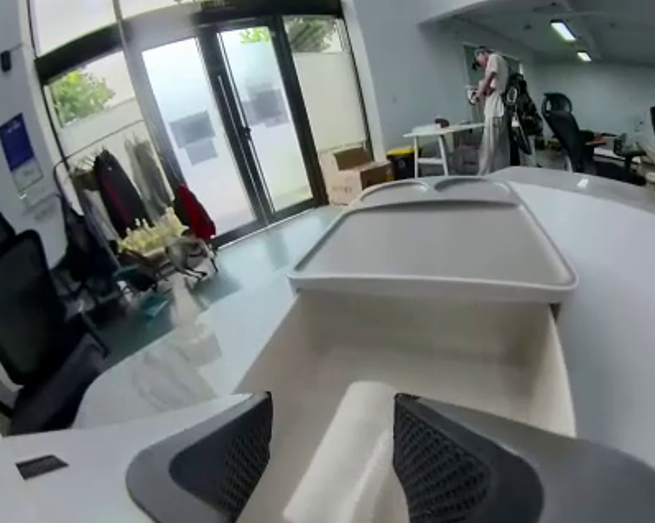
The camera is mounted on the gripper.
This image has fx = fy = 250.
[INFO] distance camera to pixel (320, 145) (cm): 298
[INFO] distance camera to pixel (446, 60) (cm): 308
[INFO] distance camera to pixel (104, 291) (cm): 176
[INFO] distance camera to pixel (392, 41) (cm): 261
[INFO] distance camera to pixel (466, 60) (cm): 325
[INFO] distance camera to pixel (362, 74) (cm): 276
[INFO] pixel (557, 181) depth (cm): 51
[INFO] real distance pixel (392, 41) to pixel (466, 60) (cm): 173
